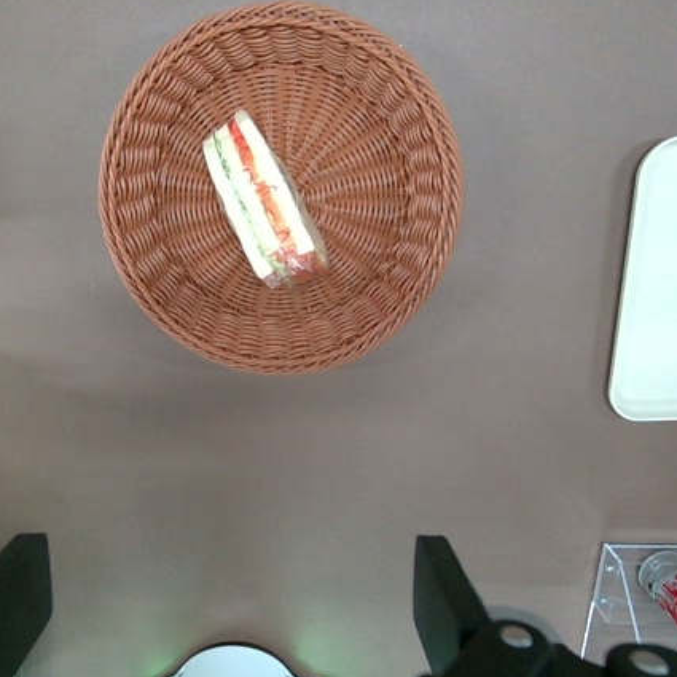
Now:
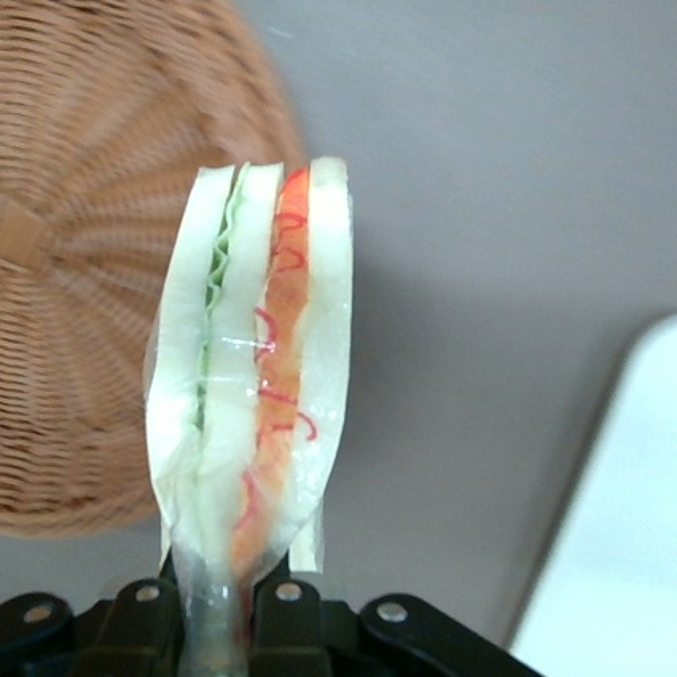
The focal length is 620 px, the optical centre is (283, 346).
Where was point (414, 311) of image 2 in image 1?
[506, 183]
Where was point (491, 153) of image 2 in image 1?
[530, 80]
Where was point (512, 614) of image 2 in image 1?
[605, 353]
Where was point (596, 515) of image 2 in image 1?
[641, 275]
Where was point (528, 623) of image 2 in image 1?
[617, 355]
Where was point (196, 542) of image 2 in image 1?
moved
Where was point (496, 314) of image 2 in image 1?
[553, 171]
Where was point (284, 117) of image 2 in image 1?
[431, 90]
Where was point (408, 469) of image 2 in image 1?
[523, 279]
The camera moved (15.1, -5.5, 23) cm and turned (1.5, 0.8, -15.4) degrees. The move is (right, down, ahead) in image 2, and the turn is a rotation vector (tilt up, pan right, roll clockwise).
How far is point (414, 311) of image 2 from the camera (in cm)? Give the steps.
In image 1: (506, 183)
Lens distortion: small
With the camera's turn undone = (506, 183) rotated by (-1.5, -0.8, 15.4) degrees = (528, 264)
Parallax in x = 528 - 414 = 114 px
Pixels from centre = 528 - 283 = 245 px
Depth = (focal length * move right - pixels from centre * move ahead) / parallax = (620 * 15.1 - 245 * 23) / 114 = (9362 - 5635) / 114 = 3727 / 114 = 32.7 cm
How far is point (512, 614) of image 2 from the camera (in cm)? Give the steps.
In image 1: (605, 353)
Lens distortion: small
With the camera's turn undone = (605, 353) rotated by (-1.5, -0.8, 15.4) degrees = (579, 453)
Parallax in y = 453 - 614 = -161 px
Pixels from centre = 453 - 346 = 107 px
Depth = (focal length * move down - pixels from centre * move ahead) / parallax = (620 * (-5.5) - 107 * 23) / (-161) = (-3410 - 2461) / (-161) = -5871 / (-161) = 36.5 cm
